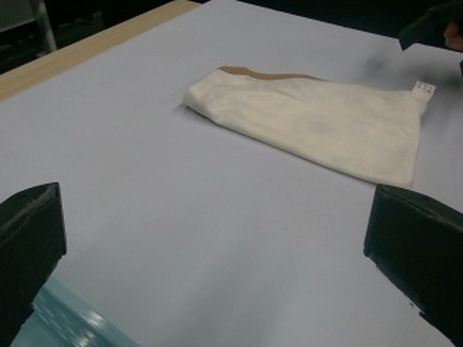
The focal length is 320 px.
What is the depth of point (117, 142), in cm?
31.3
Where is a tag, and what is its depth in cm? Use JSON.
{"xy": [424, 90], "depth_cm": 33.3}
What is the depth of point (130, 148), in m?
0.307
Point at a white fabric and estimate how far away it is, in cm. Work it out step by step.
Pixel: (347, 126)
Opposite edges: (186, 104), (418, 139)
Span in the image = √((418 - 186)² + (139 - 104)²) = 235 px
Real span ≈ 23.5 cm
Distance = focal length × real span / span in the image = 320 × 23.5 / 235 = 32.0 cm
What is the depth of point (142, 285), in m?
0.212
